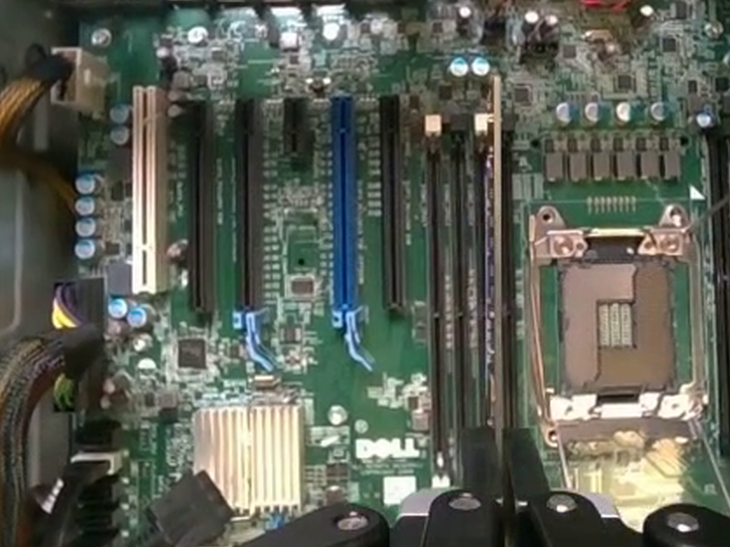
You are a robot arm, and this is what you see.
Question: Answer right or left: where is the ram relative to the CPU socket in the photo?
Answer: left

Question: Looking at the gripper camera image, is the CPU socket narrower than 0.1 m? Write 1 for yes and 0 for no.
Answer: 1

